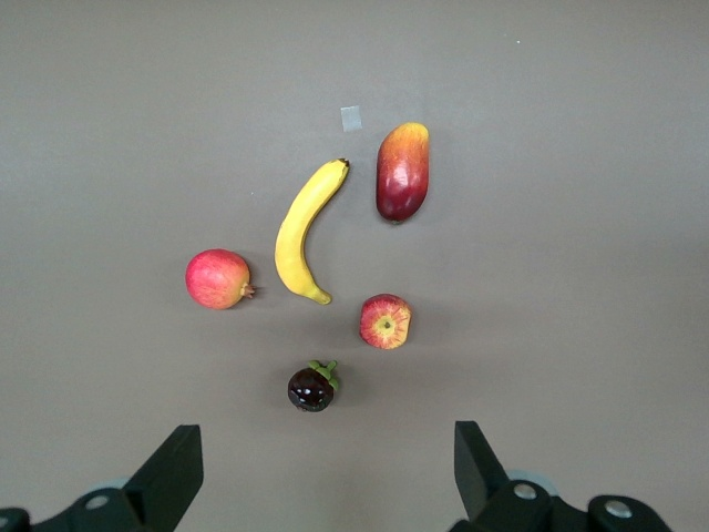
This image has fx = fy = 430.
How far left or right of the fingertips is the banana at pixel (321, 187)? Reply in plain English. The side offset from the fingertips to the banana at pixel (321, 187) works out to 0.035 m to the left.
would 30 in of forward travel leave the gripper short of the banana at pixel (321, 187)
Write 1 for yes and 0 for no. 0
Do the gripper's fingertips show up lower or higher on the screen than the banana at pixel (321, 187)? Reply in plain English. The gripper's fingertips are lower in the photo.
